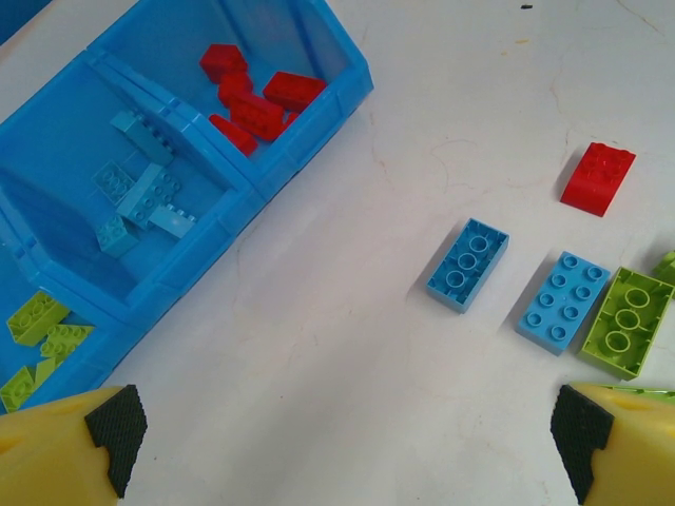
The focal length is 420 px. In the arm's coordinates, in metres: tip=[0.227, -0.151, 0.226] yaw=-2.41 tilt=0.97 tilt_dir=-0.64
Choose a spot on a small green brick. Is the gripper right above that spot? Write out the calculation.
Small green brick: pixel (19, 387)
Going straight down, the gripper lands at: (436, 450)
Gap right in the image: about -0.362 m
Gap up in the image: about 0.058 m
Image right, in the arm's axes = (cos(yaw), sin(yaw)) = (cos(-2.41), sin(-2.41)) = (-0.744, -0.668)
Image up, in the arm's axes = (-sin(yaw), cos(yaw)) = (0.668, -0.744)
Move = gap right * image right + gap up * image up = -0.362 * (-0.744, -0.668) + 0.058 * (0.668, -0.744) = (0.308, 0.199) m
New position = tip + move = (0.227, -0.151) + (0.308, 0.199) = (0.535, 0.048) m
Distance to move = sqrt(0.308^2 + 0.199^2) = 0.367 m
Lined up (within 0.02 m)? 0.367 >= 0.02, so no
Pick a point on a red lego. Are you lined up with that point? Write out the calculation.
Red lego: pixel (603, 168)
Going straight down, the gripper lands at: (436, 450)
Gap right in the image: about 0.146 m
Gap up in the image: about 0.183 m
Image right, in the arm's axes = (cos(yaw), sin(yaw)) = (cos(-2.41), sin(-2.41)) = (-0.744, -0.668)
Image up, in the arm's axes = (-sin(yaw), cos(yaw)) = (0.668, -0.744)
Move = gap right * image right + gap up * image up = 0.146 * (-0.744, -0.668) + 0.183 * (0.668, -0.744) = (0.014, -0.234) m
New position = tip + move = (0.227, -0.151) + (0.014, -0.234) = (0.241, -0.385) m
Distance to move = sqrt(0.014^2 + (-0.234)^2) = 0.234 m
Lined up (within 0.02 m)? 0.234 >= 0.02, so no
